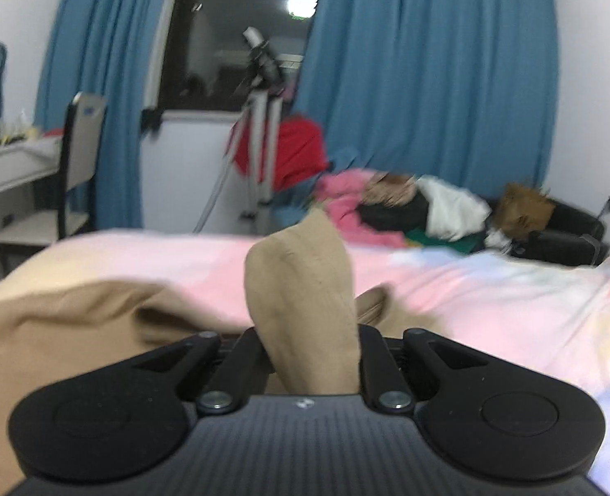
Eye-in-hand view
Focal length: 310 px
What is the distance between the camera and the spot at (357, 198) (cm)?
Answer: 115.8 centimetres.
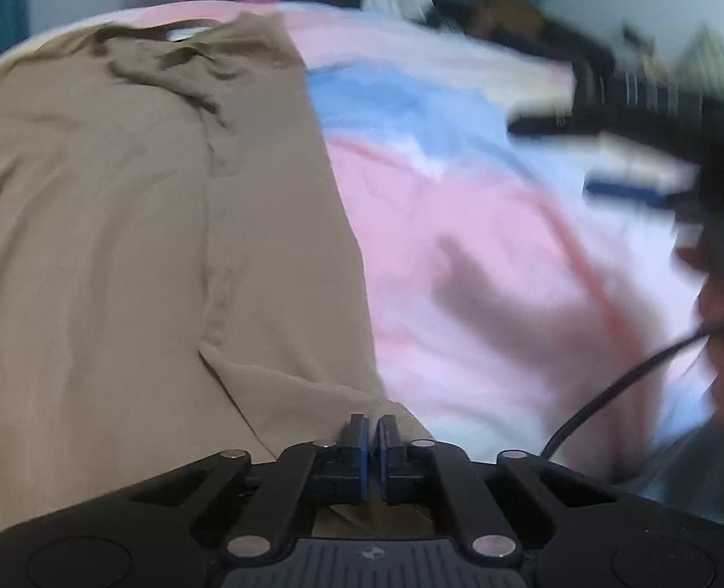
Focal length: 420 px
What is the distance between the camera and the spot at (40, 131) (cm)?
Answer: 25.1 centimetres.
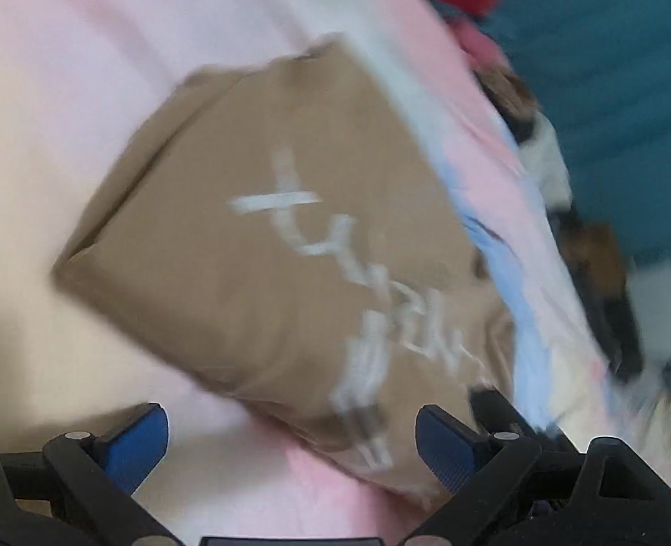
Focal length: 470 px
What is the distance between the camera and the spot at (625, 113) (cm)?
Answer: 149.9 centimetres.
